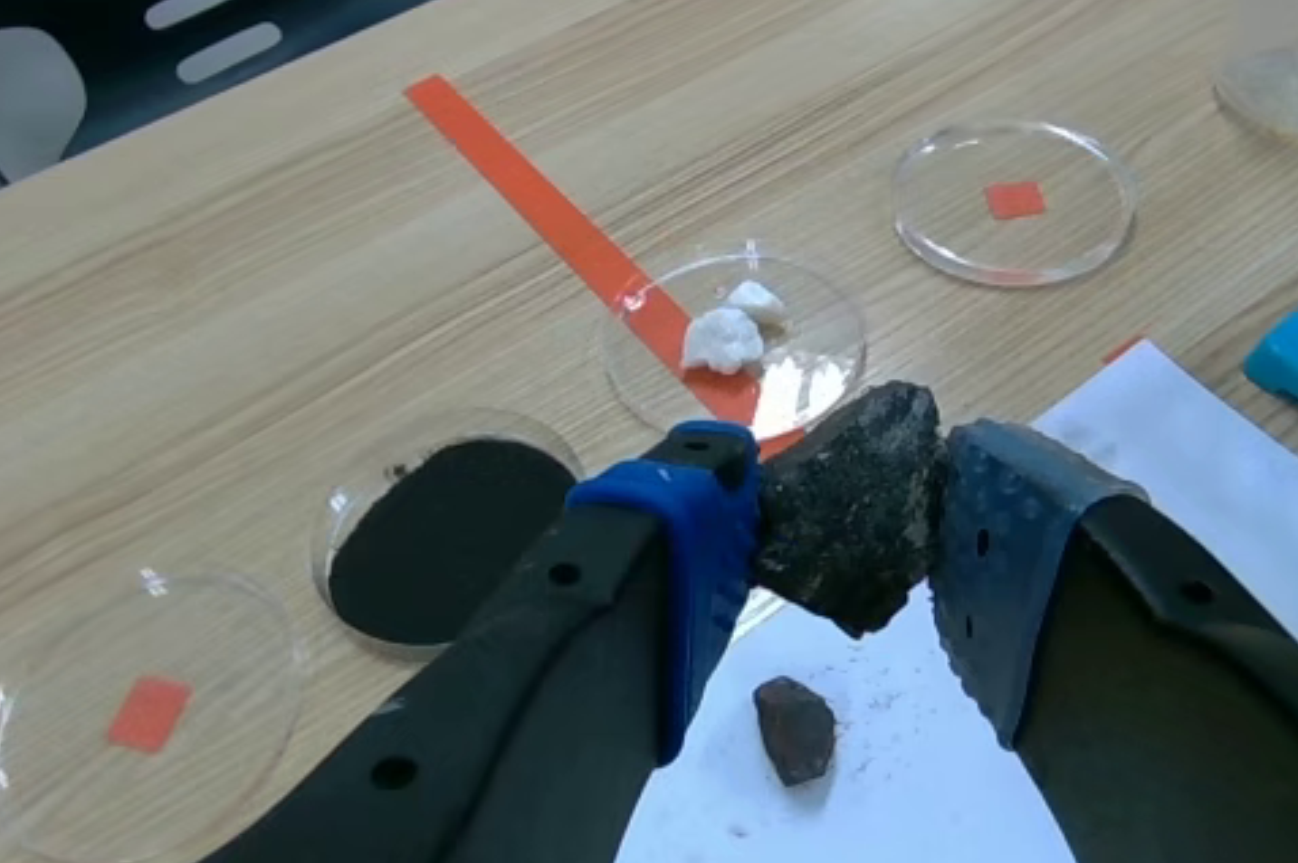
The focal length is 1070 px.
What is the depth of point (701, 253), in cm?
40.5
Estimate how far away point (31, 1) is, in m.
0.90
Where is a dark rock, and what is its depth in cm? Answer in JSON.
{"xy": [854, 495], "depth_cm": 14.7}
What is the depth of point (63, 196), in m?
0.46
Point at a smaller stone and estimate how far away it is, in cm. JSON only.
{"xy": [799, 728], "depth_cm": 27.2}
